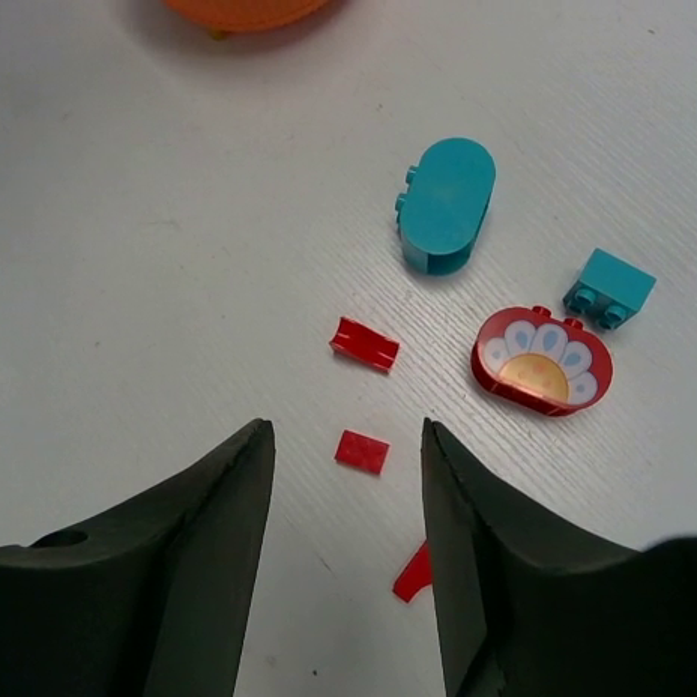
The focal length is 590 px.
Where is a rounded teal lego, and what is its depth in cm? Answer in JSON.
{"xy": [442, 209], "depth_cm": 28.7}
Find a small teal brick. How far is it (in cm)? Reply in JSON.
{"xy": [609, 292], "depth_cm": 27.3}
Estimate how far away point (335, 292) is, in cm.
31.6
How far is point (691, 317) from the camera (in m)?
0.298
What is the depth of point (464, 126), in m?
0.328
